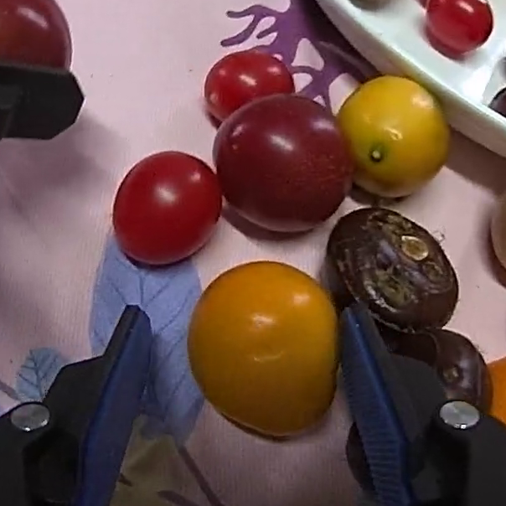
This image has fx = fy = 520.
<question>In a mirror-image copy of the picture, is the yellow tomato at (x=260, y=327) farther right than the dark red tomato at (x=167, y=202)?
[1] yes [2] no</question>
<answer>[2]</answer>
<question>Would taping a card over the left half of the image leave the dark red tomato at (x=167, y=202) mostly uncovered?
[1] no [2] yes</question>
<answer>[1]</answer>
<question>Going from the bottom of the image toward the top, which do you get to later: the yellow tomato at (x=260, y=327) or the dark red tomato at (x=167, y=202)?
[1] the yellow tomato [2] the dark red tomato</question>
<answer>[2]</answer>
